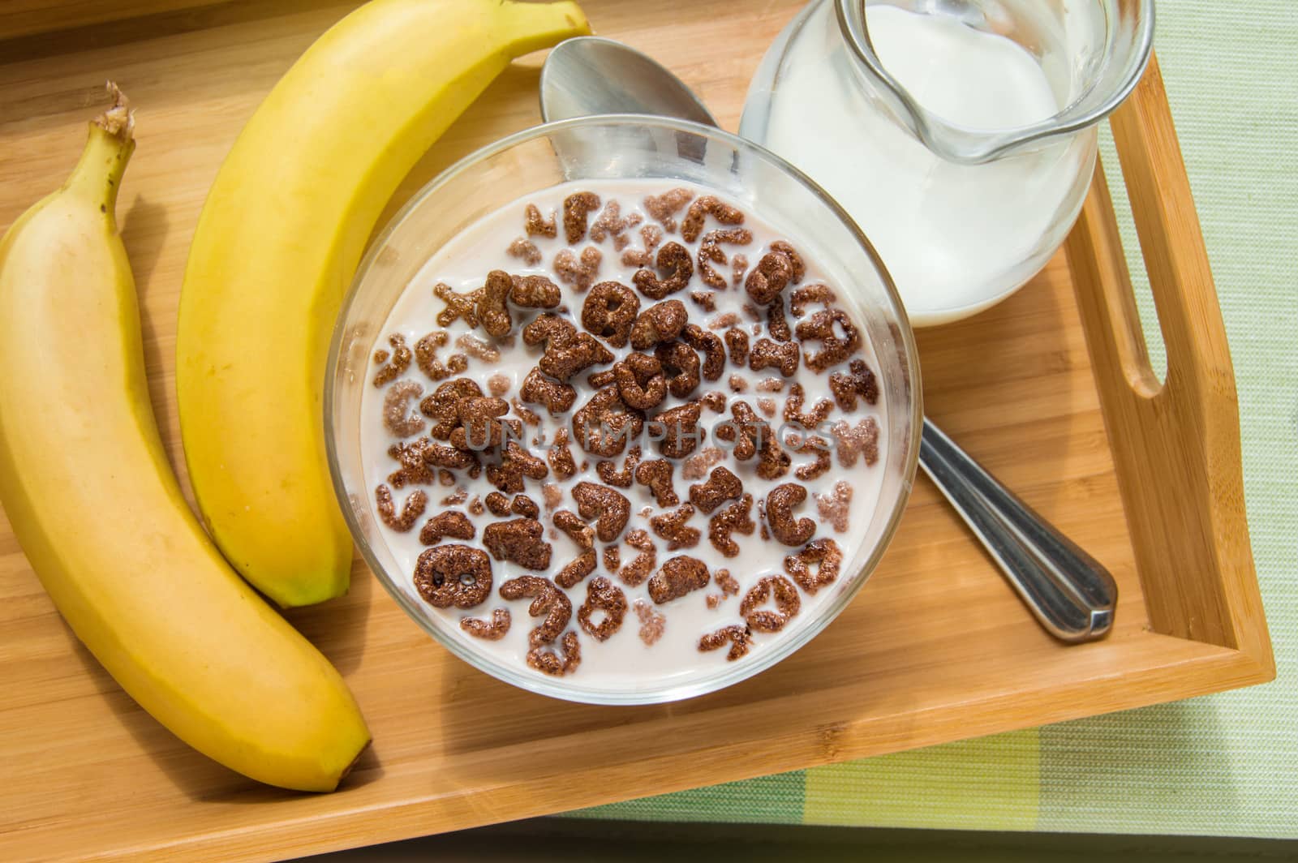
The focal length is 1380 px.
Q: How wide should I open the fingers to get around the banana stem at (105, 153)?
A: Looks like 12 mm.
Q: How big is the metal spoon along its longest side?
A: 202 mm.
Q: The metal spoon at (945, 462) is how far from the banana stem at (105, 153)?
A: ~224 mm
